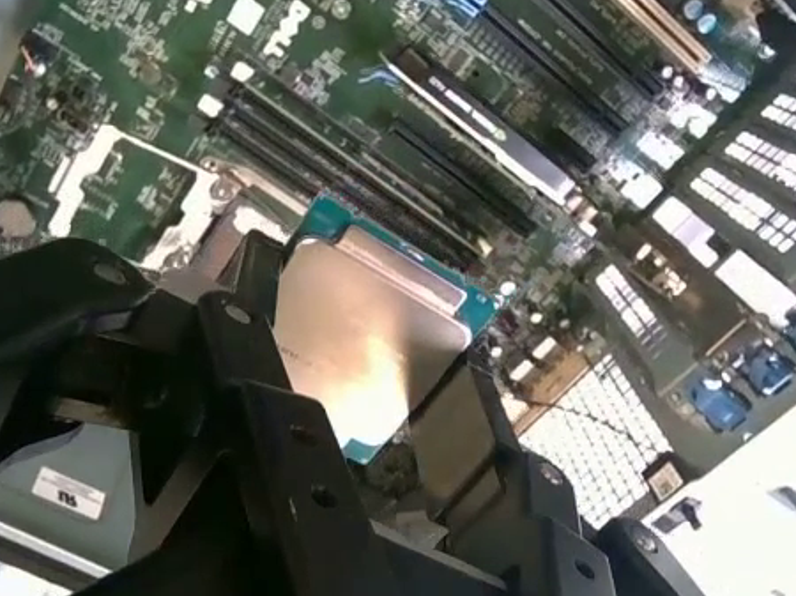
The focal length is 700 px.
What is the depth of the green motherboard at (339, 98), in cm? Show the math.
Real size ≈ 33.9 cm
Opposite edges: (2, 98), (733, 98)
Size in the image = 733 - 2 = 731 px
Distance = focal length · real size / size in the image = 700 · 33.9 / 731 = 32.5 cm
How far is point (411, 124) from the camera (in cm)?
32.9
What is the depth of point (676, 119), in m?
0.327
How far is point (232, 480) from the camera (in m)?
0.085
